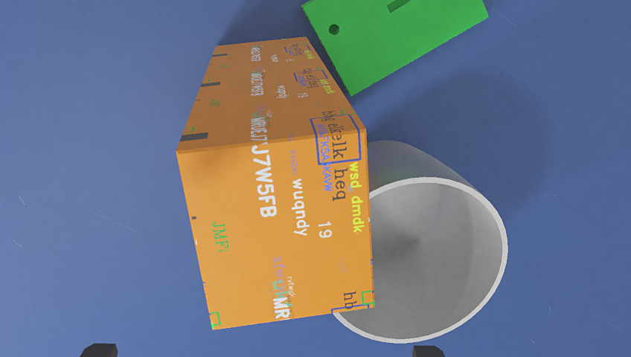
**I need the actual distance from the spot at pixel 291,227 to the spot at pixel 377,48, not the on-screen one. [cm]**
19.5 centimetres

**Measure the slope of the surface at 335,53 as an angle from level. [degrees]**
0°

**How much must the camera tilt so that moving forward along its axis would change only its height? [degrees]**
24°

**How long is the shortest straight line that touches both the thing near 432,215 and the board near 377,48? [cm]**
3.6 centimetres

